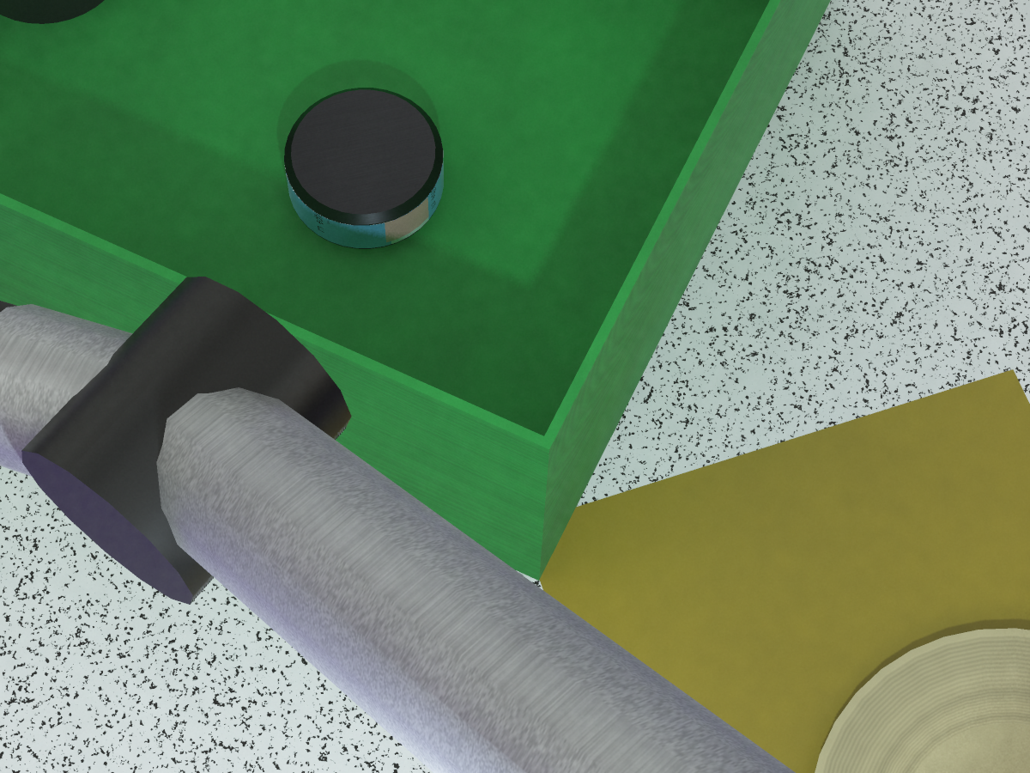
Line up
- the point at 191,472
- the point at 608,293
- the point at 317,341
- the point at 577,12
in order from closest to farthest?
the point at 191,472 → the point at 317,341 → the point at 608,293 → the point at 577,12

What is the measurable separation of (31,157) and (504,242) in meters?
0.27

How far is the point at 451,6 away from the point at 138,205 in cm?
21.4

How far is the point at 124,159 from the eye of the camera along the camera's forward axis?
116.4 cm

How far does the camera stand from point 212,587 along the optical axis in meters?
1.06

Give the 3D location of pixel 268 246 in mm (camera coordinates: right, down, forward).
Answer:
(-133, -76, 1143)

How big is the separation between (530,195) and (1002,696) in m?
0.37

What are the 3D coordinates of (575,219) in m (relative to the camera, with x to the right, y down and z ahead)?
(0.033, -0.091, 1.153)

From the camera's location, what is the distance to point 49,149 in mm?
1166

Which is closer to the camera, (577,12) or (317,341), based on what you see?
(317,341)

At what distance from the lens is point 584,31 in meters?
1.20

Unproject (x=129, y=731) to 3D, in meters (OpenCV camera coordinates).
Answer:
(-0.188, 0.168, 1.034)

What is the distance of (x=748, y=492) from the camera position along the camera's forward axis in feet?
3.58

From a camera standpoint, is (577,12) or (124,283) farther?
(577,12)

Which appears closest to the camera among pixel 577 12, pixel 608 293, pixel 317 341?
pixel 317 341

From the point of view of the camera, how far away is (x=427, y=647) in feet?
1.63

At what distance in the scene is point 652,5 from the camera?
47.73 inches

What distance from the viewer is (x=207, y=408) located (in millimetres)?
598

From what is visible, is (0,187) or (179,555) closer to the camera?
(179,555)

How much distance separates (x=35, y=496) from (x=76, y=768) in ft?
0.48

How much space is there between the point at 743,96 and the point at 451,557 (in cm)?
56.1

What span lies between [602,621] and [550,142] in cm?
27.8

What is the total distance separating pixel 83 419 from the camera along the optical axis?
1.986ft
